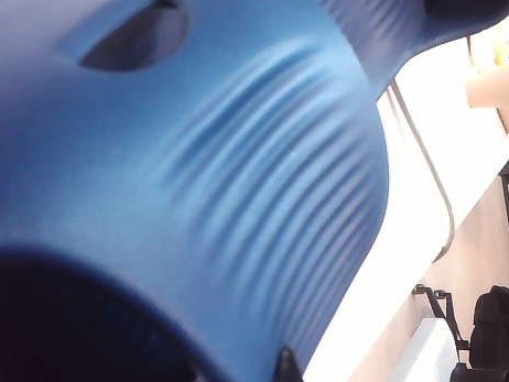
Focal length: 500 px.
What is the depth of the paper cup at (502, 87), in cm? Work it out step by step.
Real span ≈ 6.2 cm
Opposite edges: (499, 66), (505, 106)
Span in pixels = √((505 - 499)² + (106 - 66)²) = 40 px
Depth = focal length × real span / span in pixels = 500 × 6.2 / 40 = 77.5 cm
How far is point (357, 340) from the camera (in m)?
0.383
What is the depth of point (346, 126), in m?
0.113
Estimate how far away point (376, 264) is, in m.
0.429
